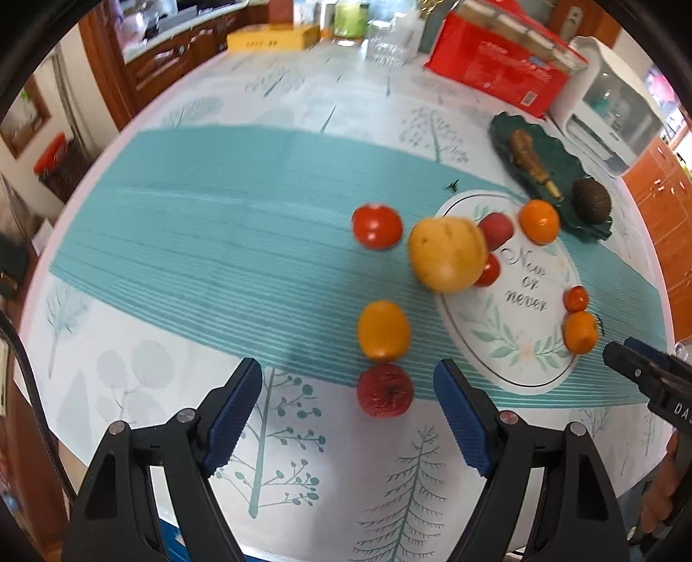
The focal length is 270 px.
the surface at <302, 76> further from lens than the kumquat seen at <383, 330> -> Yes.
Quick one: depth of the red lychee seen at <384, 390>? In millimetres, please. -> 134 millimetres, roughly.
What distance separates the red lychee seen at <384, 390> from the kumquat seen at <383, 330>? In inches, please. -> That's roughly 1.3 inches.
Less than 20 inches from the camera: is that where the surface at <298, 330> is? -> Yes.
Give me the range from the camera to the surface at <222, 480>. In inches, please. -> 5.0 inches from the camera.
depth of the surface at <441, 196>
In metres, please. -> 0.225 metres from the camera.
